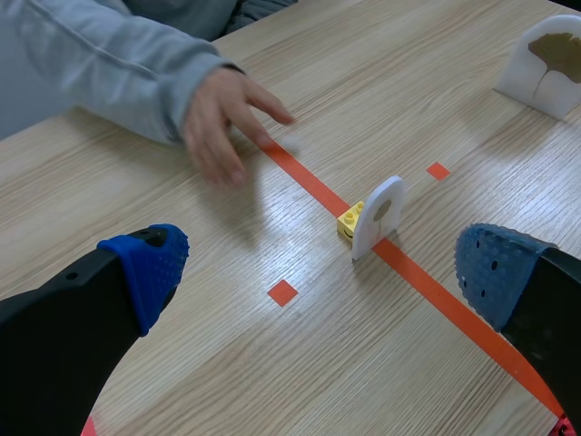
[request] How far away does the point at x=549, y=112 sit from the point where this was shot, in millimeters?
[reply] ~423 millimetres
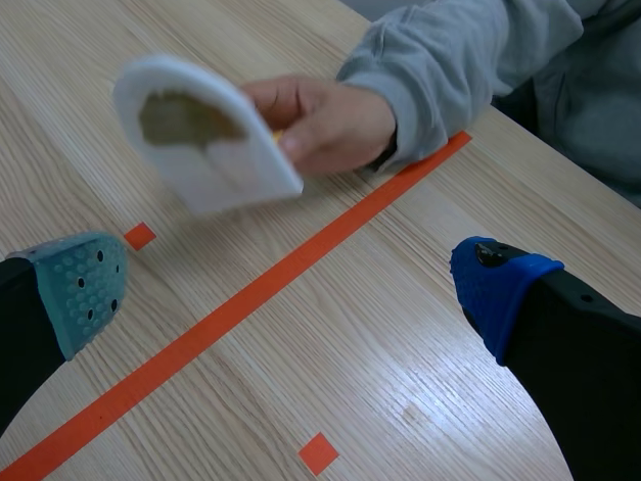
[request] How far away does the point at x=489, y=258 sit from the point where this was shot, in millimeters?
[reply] ~95 millimetres
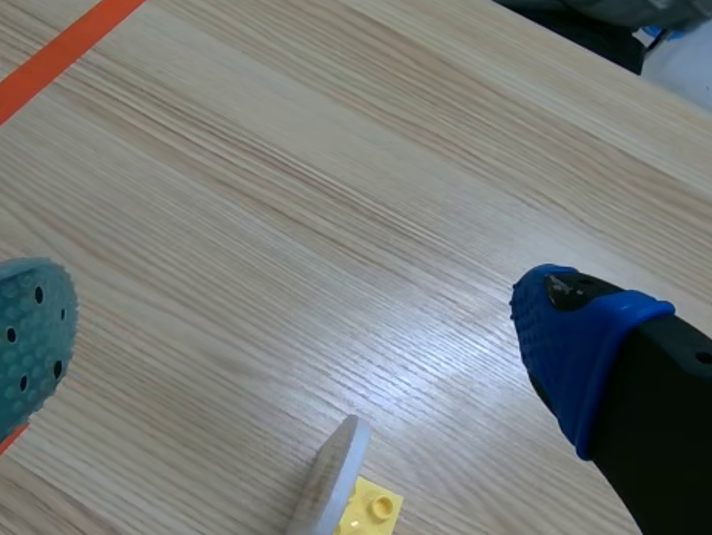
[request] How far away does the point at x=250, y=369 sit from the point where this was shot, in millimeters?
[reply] ~280 millimetres
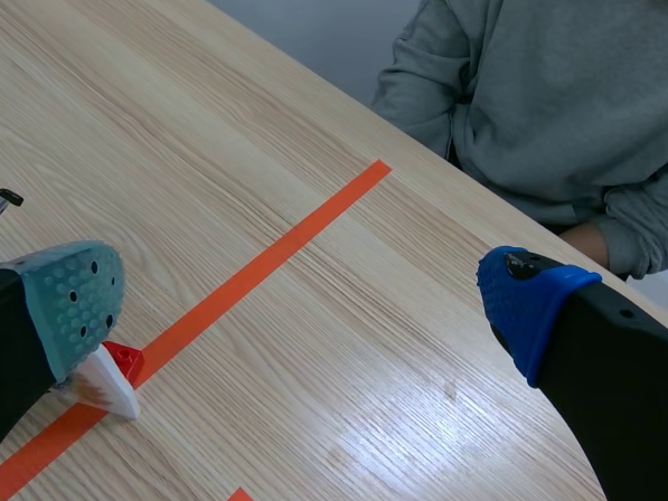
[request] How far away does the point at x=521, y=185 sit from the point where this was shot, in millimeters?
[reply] ~625 millimetres
